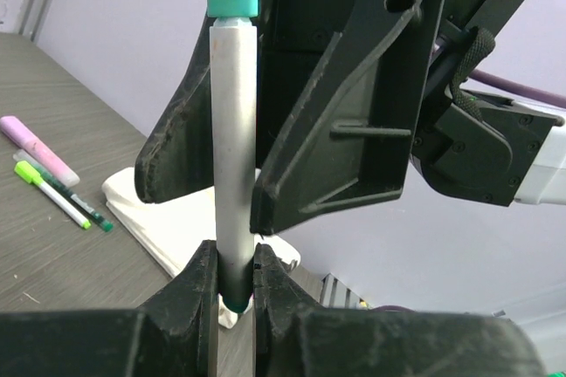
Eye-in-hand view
How far ahead of the fingertips is the white cloth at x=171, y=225, measured along the gripper's pointing direction?
A: 202 mm
B: 911 mm
C: 95 mm
D: 429 mm
A
In the photo, does the pen cap at x=12, y=126 appear to the left of the hand?
A: No
B: Yes
B
What's the left-right separation from the fingertips to the white cloth?
A: left by 82 mm
B: right by 82 mm
A
